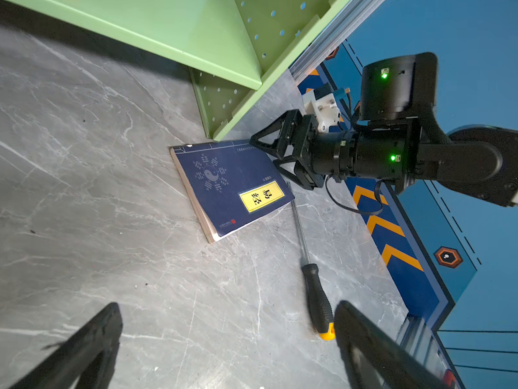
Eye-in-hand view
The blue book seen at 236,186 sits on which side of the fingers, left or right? right
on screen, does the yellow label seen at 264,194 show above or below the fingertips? above
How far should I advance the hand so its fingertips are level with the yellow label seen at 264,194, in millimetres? approximately 259 mm
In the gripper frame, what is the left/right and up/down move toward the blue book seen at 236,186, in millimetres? right 14 mm / down 59 mm
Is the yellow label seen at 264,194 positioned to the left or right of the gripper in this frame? right
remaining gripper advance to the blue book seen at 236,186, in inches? approximately 9.4 in
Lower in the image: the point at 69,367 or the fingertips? the point at 69,367
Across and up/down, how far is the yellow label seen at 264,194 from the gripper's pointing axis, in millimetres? right 62 mm / down 83 mm
